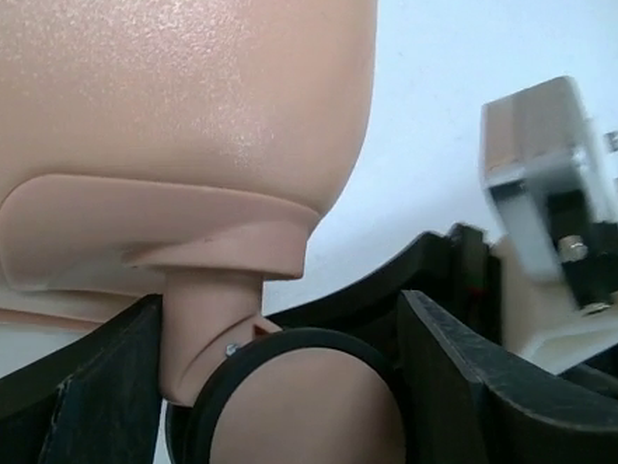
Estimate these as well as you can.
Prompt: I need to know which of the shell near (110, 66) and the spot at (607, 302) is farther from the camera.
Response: The spot at (607, 302) sits farther back.

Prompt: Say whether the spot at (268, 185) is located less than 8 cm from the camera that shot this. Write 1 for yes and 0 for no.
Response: 0

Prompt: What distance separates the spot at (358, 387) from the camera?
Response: Approximately 12.8 cm.

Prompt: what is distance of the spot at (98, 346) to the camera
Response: 10.1 cm or so.

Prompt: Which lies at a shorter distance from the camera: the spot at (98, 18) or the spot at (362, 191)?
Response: That's the spot at (98, 18).

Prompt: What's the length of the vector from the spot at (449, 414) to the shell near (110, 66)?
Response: ~9.7 cm

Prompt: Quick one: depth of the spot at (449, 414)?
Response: I'd estimate 10.0 cm.

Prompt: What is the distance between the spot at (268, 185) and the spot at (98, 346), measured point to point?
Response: They're about 5.1 cm apart.

